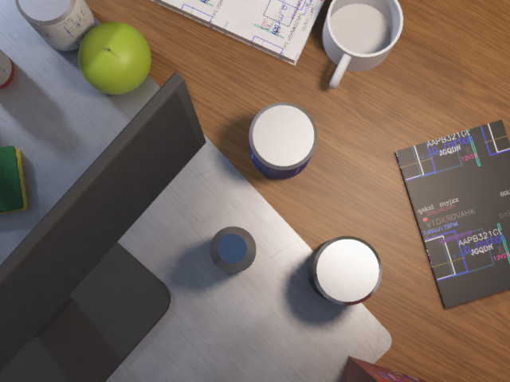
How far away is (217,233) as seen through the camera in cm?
98.3

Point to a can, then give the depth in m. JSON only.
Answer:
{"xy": [344, 270], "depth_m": 0.977}

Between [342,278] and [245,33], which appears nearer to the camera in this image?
[342,278]

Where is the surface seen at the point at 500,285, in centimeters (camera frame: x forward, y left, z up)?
(107.4, -28.6, -11.0)

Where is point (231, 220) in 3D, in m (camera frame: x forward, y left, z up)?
(1.091, 0.028, -0.034)

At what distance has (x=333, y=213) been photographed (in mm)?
1093

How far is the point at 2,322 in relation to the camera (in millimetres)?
745

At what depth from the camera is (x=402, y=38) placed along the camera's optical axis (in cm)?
111.1

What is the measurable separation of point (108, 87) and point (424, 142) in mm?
373

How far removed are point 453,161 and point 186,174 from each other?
317mm

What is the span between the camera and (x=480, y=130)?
3.576ft

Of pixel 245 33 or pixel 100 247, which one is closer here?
pixel 100 247

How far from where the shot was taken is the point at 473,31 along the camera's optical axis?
3.650ft

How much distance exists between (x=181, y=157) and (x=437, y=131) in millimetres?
361

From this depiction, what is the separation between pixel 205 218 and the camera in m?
1.091

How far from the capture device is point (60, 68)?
1.106 m

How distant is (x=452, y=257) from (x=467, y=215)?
5.3cm

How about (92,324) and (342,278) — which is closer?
(342,278)
